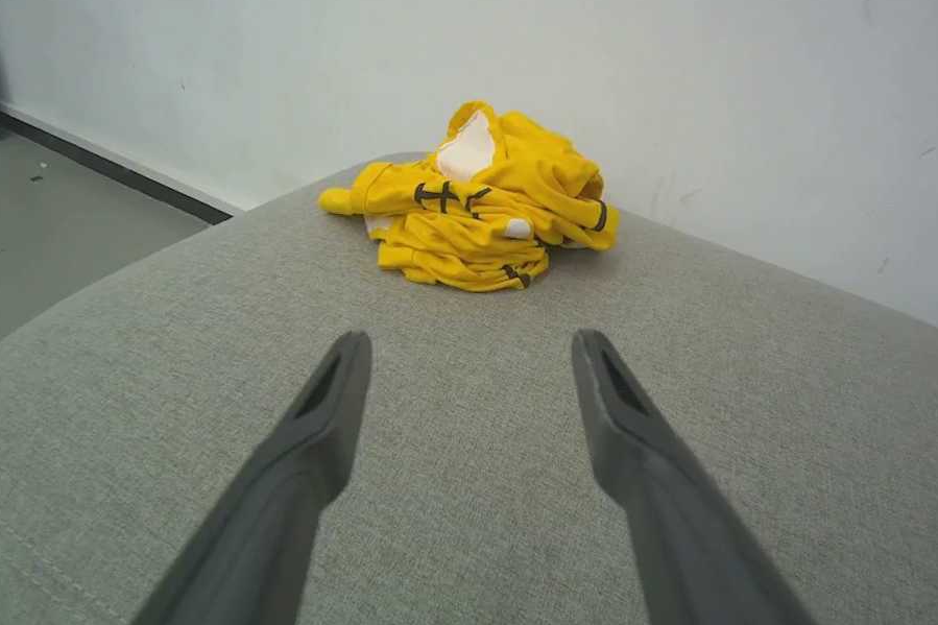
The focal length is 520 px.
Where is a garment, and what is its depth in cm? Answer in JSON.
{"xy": [478, 201], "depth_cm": 32.2}
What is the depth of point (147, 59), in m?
0.956
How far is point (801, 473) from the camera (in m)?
0.249
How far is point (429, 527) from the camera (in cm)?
21.1
